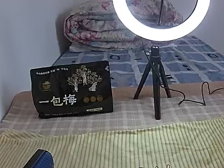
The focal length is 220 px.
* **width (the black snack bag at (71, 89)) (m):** 0.148
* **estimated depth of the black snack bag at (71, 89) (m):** 0.594
